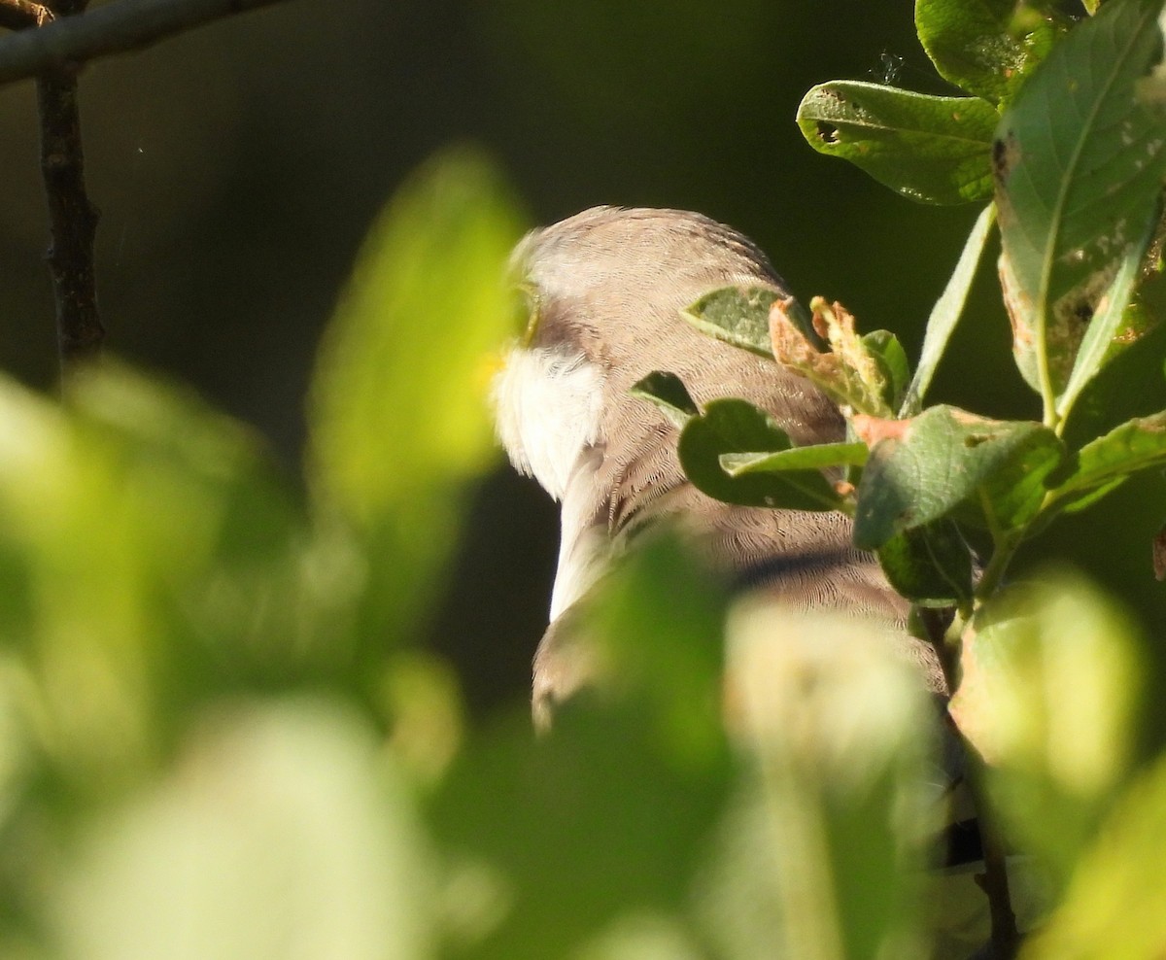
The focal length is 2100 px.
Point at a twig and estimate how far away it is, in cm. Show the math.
Location: (69, 220)
Edges: (54, 70), (78, 361)
Size in the image = sqrt((78 - 54)^2 + (361 - 70)^2) = 292 px
Actual size ≈ 3.8 cm
Depth = focal length * actual size / size in the image = 2100 * 3.8 / 292 = 27.3 cm
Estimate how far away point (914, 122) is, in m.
0.21
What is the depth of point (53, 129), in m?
0.27
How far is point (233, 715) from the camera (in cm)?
14.4
